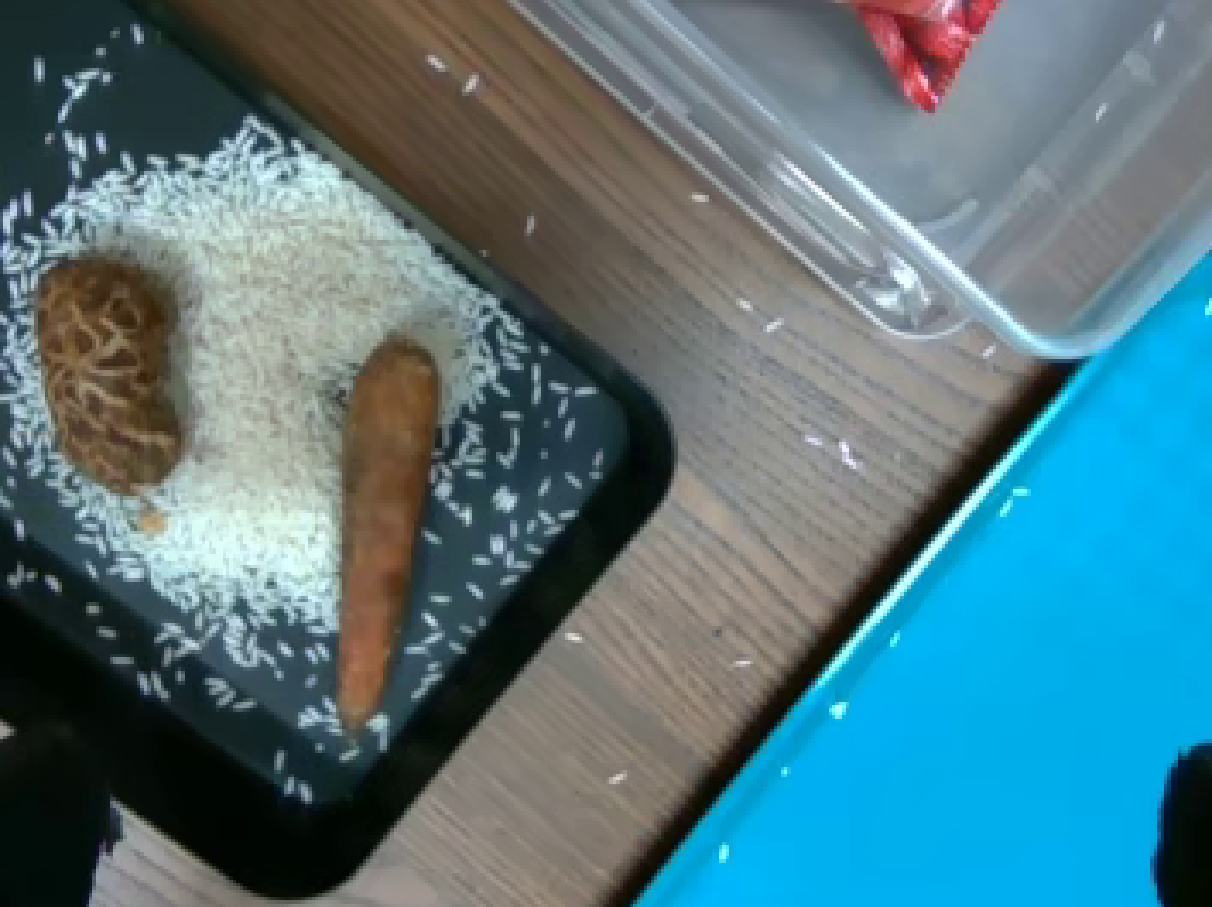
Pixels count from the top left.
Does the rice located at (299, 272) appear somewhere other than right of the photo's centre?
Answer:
yes
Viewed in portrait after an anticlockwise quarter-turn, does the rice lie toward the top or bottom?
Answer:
bottom
